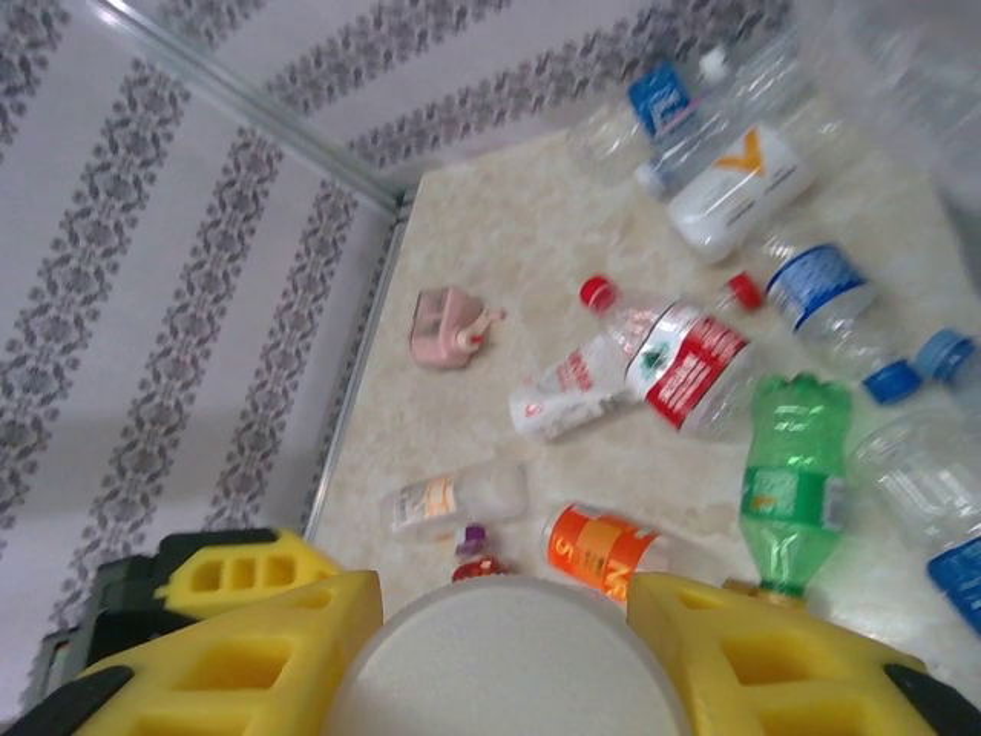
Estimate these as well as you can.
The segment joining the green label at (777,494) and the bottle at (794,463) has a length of 2.3 cm.
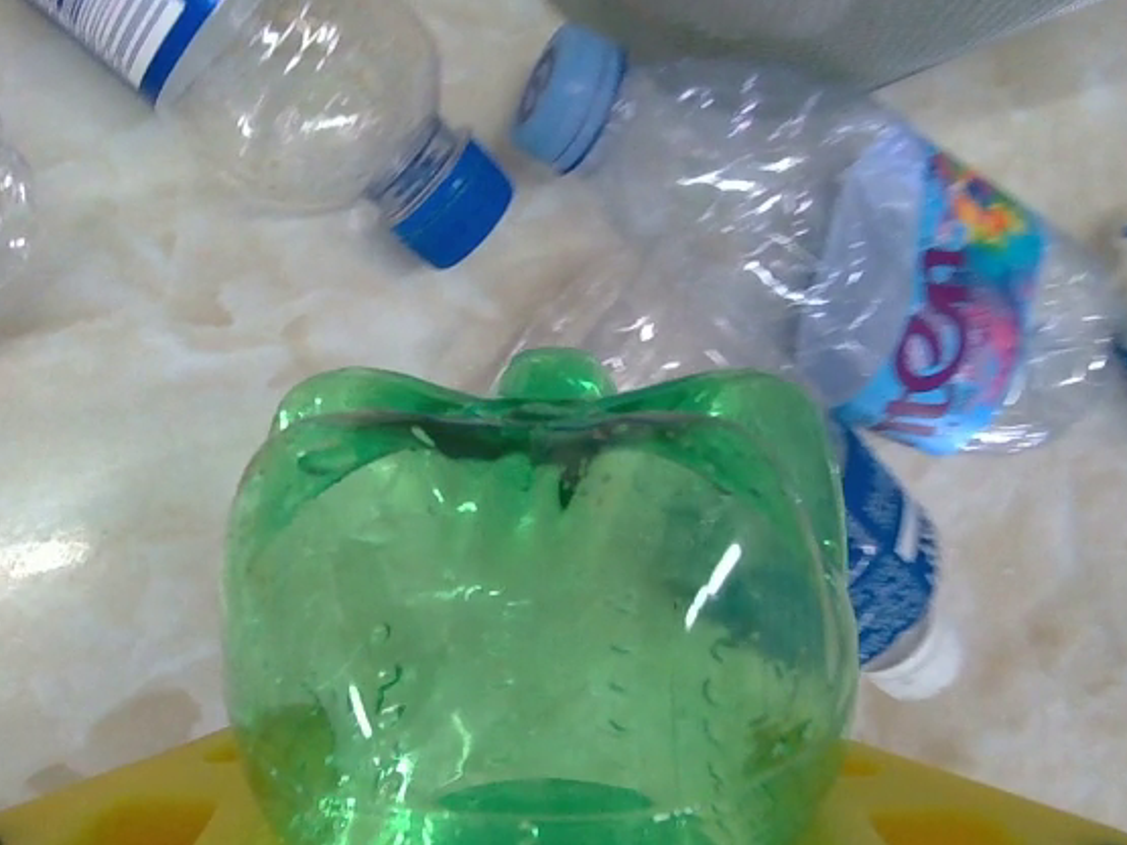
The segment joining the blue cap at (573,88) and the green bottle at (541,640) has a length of 15.6 cm.
